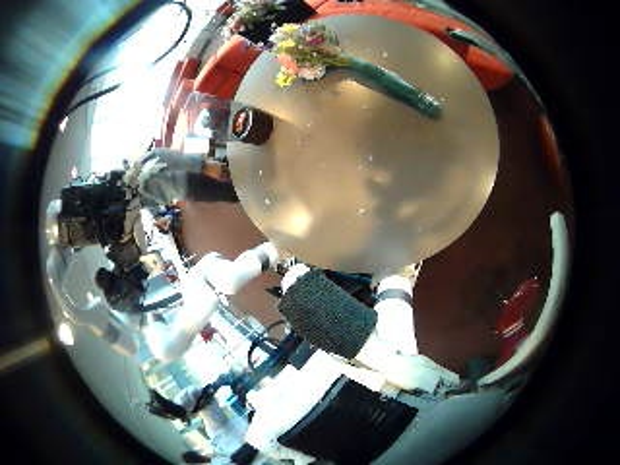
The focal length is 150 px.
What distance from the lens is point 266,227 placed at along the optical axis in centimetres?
53.7

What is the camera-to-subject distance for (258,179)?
0.49 meters

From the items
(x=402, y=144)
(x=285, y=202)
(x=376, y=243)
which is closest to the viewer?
(x=402, y=144)

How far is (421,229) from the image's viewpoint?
27.7cm

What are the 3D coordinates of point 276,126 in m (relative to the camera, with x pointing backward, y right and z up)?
(-0.398, -0.091, 0.322)

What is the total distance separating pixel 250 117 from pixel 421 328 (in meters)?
1.92

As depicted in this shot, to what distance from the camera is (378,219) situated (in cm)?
32.6

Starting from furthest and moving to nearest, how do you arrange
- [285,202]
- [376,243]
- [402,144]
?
[285,202] > [376,243] > [402,144]

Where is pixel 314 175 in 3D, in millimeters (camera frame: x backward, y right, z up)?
(-381, 27, 145)

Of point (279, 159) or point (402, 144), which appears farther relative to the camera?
point (279, 159)

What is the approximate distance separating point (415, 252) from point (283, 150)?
1.496 feet

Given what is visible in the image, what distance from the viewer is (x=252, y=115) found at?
0.33 metres

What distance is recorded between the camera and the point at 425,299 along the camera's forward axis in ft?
3.06

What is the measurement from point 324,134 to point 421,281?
1252 mm

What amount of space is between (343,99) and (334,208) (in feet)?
0.93

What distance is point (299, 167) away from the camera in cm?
39.8

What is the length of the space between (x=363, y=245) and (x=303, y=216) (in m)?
0.19

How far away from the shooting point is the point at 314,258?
1.499 ft

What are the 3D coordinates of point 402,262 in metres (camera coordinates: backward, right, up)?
(-0.319, 0.241, -0.083)

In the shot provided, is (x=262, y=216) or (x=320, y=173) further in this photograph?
(x=262, y=216)

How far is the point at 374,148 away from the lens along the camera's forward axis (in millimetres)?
284

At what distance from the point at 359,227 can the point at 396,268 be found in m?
0.14
